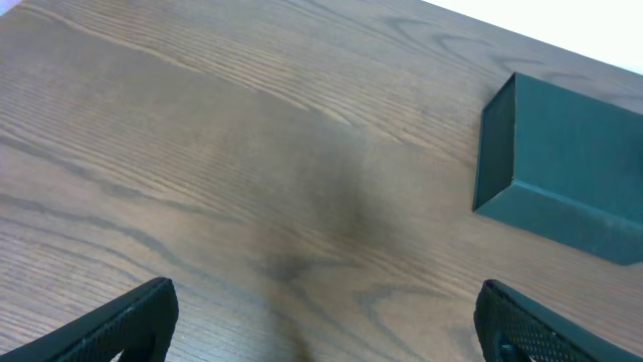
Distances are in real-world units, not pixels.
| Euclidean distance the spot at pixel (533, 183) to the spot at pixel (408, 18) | 15.1 inches |
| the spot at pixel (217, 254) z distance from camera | 13.4 inches |
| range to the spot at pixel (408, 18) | 22.7 inches |
